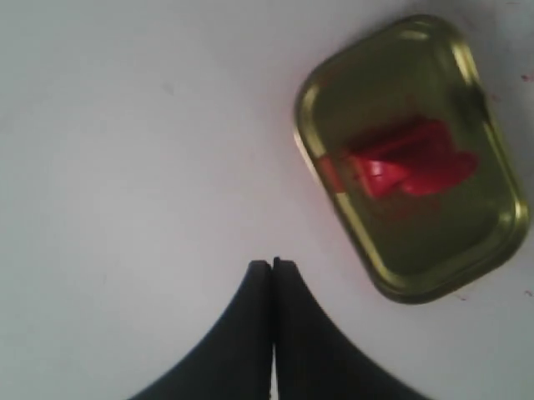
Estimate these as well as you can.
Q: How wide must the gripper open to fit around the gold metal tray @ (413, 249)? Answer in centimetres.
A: About 8.7 centimeters.
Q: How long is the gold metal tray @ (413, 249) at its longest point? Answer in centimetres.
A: About 13.5 centimeters.
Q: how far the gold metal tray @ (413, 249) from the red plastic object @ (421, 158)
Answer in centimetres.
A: About 5.7 centimeters.
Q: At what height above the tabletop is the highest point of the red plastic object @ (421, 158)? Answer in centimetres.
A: About 3.0 centimeters.
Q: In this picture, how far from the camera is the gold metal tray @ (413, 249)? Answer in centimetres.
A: About 22.0 centimeters.
